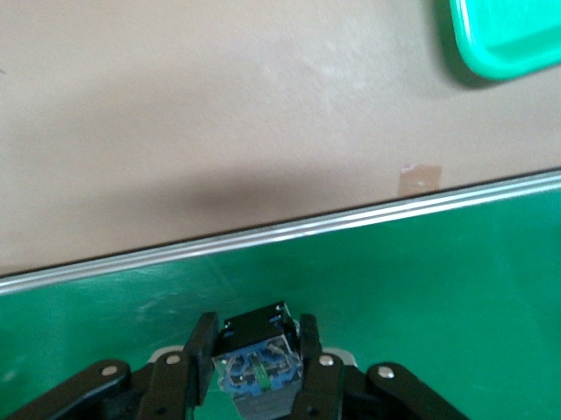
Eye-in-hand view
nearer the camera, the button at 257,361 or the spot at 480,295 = The button at 257,361
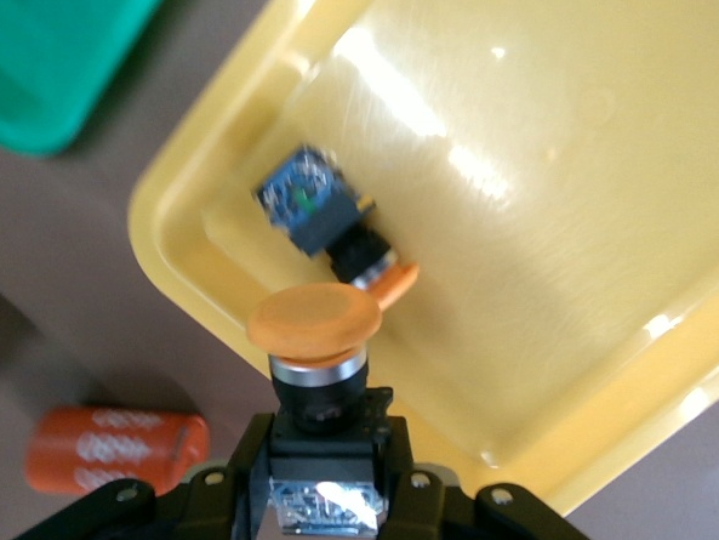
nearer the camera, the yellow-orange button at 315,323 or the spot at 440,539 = The spot at 440,539
